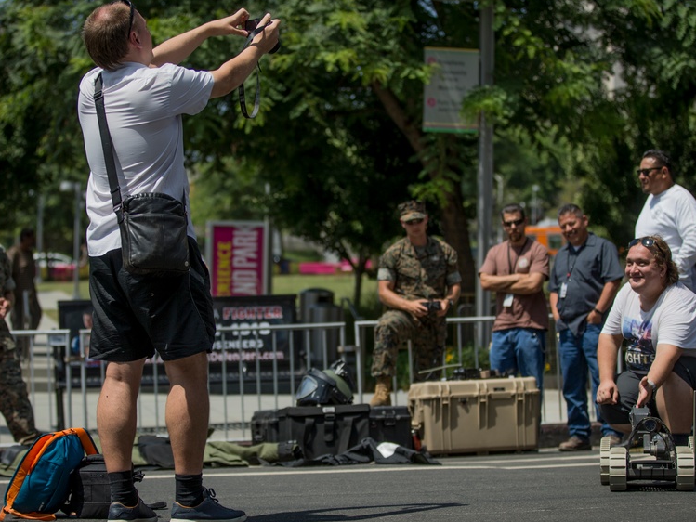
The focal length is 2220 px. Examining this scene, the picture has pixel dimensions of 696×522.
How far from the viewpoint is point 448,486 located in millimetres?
11797

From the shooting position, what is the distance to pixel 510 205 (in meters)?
17.9

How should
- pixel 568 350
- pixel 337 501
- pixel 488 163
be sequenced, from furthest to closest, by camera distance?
pixel 488 163
pixel 568 350
pixel 337 501

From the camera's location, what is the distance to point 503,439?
52.8 feet

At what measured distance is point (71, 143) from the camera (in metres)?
29.7

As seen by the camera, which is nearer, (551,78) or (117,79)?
(117,79)

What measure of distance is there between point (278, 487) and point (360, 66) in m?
13.3

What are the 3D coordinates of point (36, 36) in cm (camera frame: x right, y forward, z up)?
(-388, 2758, 279)

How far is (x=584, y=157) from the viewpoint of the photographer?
120 ft

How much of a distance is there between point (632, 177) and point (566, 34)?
1293 cm

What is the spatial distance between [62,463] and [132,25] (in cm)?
215

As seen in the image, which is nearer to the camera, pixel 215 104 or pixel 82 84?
pixel 82 84

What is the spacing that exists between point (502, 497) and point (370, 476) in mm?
2460

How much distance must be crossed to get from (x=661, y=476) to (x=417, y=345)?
777cm

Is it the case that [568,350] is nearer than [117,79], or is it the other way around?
[117,79]

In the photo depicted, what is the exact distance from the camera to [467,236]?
32.3 m

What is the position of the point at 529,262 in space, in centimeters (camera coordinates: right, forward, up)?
(144, 1766, -1)

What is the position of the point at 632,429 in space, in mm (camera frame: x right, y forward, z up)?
(1400, 10925, -830)

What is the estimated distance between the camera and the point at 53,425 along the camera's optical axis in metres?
20.9

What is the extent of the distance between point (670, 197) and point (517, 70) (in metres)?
11.7

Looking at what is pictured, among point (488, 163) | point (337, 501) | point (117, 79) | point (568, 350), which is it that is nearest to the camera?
point (117, 79)

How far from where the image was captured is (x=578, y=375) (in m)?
16.9

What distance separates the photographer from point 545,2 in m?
27.0
